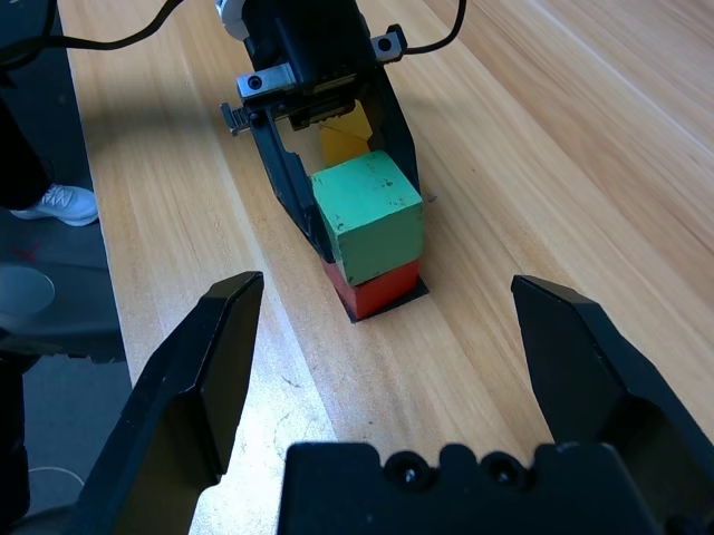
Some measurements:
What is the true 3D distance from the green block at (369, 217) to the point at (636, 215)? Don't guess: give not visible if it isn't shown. Approx. 19.3 centimeters.
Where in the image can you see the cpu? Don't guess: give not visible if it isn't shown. not visible
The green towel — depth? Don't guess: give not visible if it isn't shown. not visible
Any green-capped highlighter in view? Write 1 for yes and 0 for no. 0
